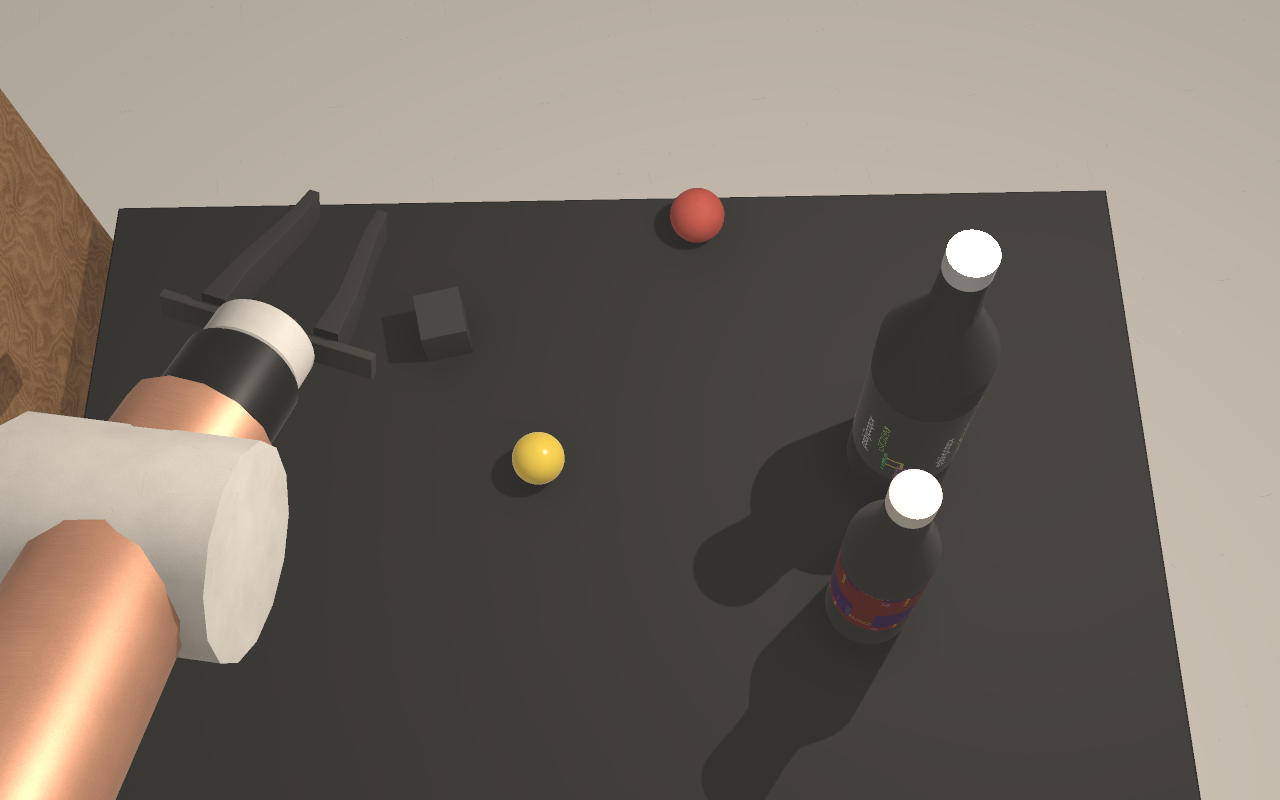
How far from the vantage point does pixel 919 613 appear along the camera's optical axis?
1.00 m

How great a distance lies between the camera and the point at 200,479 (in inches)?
25.21

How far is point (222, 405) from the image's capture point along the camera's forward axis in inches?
27.49

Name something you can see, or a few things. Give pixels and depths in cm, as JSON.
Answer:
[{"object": "ball", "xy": [538, 458], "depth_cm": 101.8}]

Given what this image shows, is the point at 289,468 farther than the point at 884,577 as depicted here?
Yes

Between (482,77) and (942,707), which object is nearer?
(942,707)

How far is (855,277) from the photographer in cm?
111.1

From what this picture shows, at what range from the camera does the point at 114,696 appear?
57.6 centimetres

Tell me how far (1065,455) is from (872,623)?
22.0 cm

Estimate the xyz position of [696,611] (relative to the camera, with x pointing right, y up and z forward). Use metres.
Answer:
(0.040, -0.151, 1.008)

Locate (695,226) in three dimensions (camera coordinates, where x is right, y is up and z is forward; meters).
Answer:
(0.043, 0.134, 1.095)

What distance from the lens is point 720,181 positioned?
2216 millimetres

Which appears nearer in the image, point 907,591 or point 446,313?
point 907,591

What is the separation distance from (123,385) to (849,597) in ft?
1.90

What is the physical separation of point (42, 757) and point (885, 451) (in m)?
0.59

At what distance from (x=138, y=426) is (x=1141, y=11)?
206.4 cm

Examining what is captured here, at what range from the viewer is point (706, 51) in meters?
2.31

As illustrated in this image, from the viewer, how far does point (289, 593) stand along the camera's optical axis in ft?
3.35
